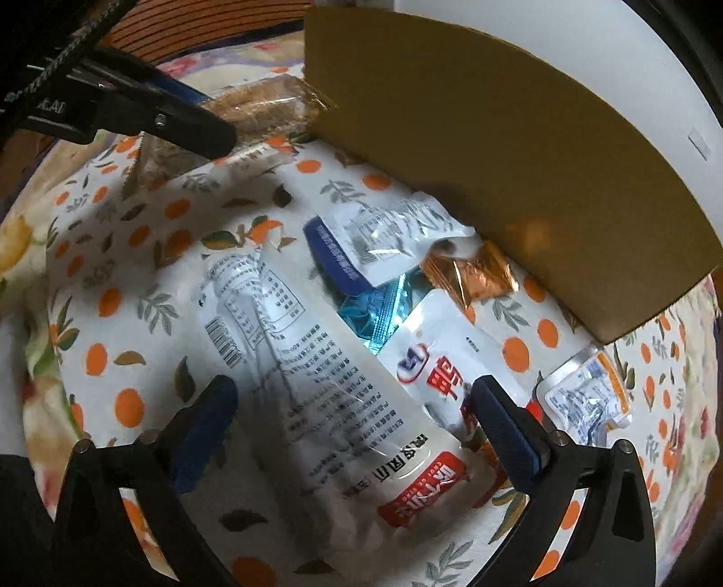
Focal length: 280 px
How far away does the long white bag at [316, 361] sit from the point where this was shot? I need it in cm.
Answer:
10.8 cm.
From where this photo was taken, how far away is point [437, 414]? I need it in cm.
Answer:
10.5 cm.
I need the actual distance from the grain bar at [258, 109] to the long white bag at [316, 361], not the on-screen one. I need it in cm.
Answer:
11.6 cm.
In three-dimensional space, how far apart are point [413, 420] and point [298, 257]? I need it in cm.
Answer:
10.3 cm.
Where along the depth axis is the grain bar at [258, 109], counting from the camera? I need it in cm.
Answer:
10.0 cm.
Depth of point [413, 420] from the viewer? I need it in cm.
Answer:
10.2 cm.
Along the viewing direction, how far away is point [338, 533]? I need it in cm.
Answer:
8.2 cm.
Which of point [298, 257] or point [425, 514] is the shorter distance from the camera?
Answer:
Point [425, 514].
